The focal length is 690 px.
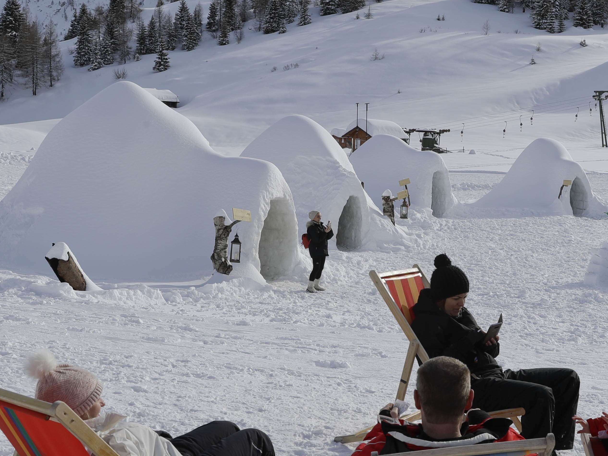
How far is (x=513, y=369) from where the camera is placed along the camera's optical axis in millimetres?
4957

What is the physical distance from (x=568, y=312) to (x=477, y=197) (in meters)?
15.5

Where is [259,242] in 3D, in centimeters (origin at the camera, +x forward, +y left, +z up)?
(1086, 64, -24)

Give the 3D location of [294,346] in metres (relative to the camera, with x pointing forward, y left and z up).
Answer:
(6.57, 0.07, -1.12)

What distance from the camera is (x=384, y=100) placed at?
48.5 m

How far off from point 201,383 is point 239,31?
67.2 metres

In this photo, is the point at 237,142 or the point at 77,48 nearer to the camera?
the point at 237,142

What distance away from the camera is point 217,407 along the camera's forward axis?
4.61 metres

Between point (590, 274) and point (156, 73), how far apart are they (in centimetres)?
5381

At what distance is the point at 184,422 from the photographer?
4326mm

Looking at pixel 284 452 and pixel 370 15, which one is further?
pixel 370 15

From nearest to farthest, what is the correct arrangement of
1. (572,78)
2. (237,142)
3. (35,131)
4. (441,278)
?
(441,278)
(35,131)
(237,142)
(572,78)

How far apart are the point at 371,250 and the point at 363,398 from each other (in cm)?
910

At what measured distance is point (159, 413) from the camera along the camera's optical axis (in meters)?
4.44

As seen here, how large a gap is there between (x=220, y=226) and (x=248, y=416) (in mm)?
5520

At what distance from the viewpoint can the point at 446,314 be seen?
383cm

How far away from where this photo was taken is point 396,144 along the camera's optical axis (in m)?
20.6

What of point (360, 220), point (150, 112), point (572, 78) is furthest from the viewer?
point (572, 78)

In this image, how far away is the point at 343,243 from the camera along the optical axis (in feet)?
46.3

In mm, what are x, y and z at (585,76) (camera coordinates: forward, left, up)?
(46916, -19745, 10689)

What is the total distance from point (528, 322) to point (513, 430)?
571 centimetres

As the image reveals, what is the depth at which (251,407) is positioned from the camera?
4.66 m

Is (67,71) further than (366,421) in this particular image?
Yes
